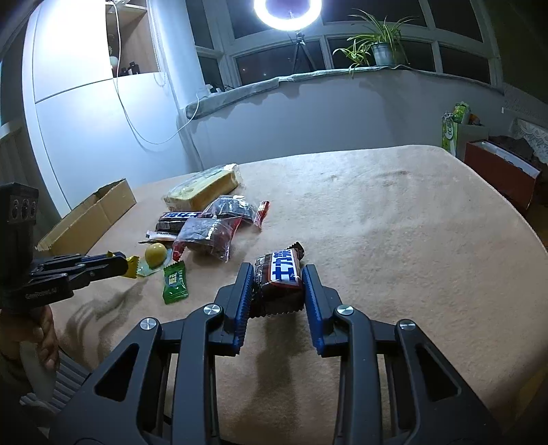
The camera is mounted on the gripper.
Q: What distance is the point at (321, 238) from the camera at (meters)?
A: The camera sees the point at (321, 238) at a depth of 0.191 metres.
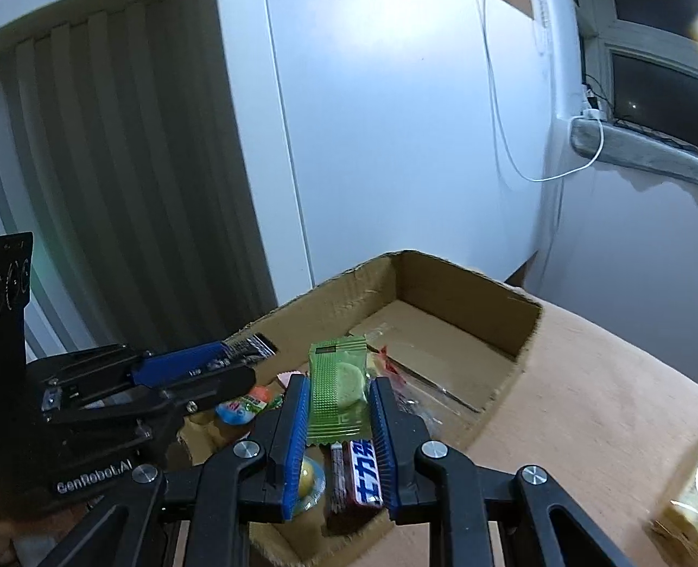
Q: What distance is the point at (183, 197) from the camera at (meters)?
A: The camera sees the point at (183, 197) at a depth of 0.302 metres.
